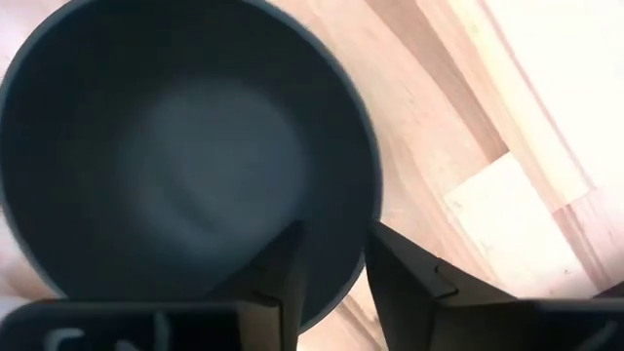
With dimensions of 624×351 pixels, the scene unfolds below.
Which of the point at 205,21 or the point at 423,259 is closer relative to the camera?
the point at 423,259

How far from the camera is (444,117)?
0.594 feet

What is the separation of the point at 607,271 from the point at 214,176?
0.856ft

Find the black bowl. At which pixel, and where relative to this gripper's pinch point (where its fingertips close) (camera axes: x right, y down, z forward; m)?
(185, 156), offset (-0.079, -0.030, 0.066)

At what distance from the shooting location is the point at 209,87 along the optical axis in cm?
16.2

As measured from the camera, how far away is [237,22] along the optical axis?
12.2cm

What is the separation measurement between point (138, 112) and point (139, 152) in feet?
0.070

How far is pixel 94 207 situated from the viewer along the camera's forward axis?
6.10 inches

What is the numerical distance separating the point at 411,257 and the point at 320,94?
0.084 meters

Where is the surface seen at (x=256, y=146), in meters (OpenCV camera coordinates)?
(-0.029, -0.017, 0.175)

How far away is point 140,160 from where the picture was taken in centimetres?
16.9

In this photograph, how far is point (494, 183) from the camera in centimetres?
19.0

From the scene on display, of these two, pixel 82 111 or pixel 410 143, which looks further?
pixel 410 143

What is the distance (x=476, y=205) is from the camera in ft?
0.634

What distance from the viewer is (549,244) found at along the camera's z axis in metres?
0.200

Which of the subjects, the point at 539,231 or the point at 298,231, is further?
the point at 539,231

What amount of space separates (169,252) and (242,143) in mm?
72

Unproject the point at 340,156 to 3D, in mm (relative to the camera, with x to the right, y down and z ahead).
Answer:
(15, -10, 149)
